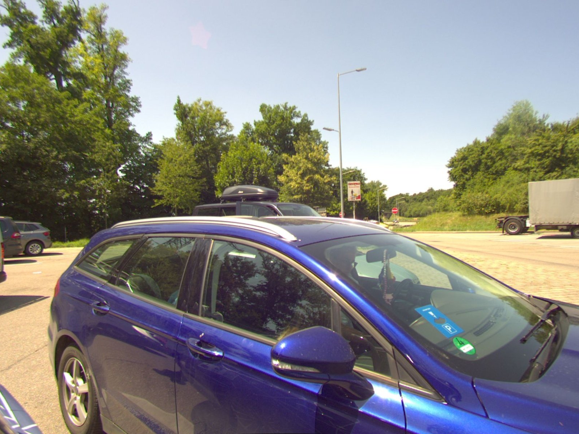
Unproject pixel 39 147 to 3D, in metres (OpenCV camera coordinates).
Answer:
(-18.96, -5.13, 27.22)

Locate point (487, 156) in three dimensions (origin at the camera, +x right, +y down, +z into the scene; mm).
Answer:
(24721, -7330, 45242)

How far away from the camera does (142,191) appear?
40273 mm

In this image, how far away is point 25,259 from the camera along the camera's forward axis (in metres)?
14.8

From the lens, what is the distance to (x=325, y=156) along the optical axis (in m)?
24.5

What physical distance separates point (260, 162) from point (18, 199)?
19508 millimetres

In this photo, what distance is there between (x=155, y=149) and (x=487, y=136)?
4508 cm

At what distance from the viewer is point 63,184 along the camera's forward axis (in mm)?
24980

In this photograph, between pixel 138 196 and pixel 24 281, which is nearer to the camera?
pixel 24 281

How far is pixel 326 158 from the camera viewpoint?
2424cm

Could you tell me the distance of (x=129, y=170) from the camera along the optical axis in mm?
37571

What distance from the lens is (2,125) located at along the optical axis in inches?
955

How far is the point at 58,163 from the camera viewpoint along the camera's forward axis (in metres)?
27.5

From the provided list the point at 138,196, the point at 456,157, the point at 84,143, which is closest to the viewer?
the point at 84,143

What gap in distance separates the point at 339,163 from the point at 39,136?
72.6 feet

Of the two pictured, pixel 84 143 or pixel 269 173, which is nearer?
pixel 84 143

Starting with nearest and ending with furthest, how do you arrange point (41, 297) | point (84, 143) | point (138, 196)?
point (41, 297) < point (84, 143) < point (138, 196)

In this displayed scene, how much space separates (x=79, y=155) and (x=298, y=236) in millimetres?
30219

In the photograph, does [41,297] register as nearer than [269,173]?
Yes

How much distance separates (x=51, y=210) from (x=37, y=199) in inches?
107

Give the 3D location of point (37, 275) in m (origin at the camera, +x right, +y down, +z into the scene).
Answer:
(-7.11, 1.60, 10.15)

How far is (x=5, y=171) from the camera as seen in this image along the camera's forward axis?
23626 mm

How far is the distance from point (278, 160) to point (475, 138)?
33.2 meters
